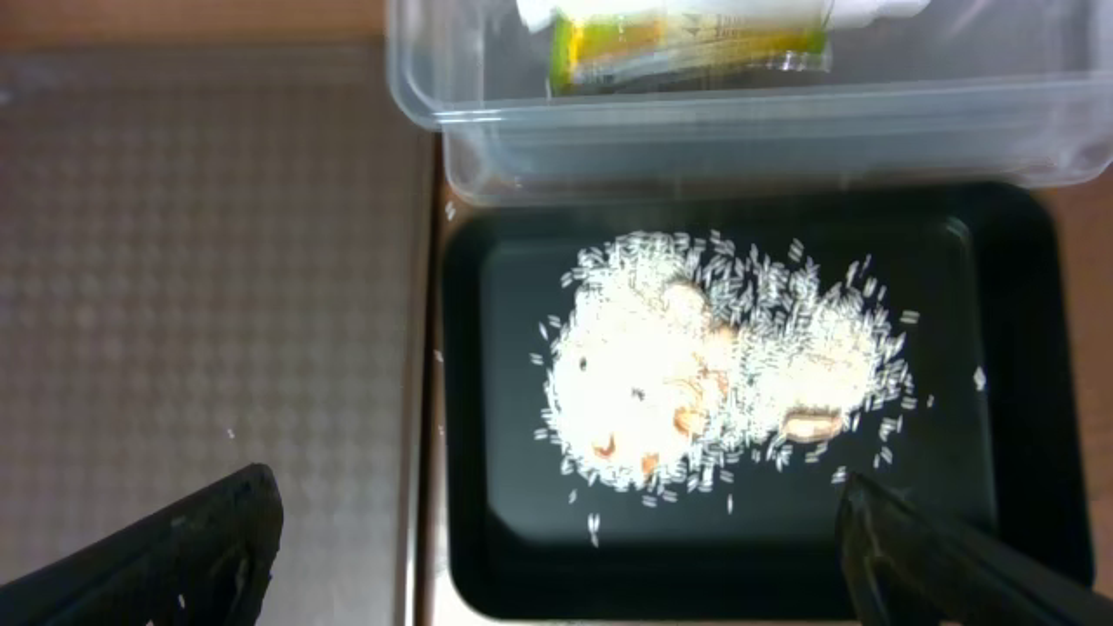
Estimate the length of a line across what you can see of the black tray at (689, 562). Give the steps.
Physical size ≈ 27.5 cm
Edge pixels: (448, 426), (1071, 393)
Apparent size = √((1071 - 448)² + (426 - 393)²) = 624 px
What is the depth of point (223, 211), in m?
0.32
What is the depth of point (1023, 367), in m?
0.26
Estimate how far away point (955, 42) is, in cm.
27.0
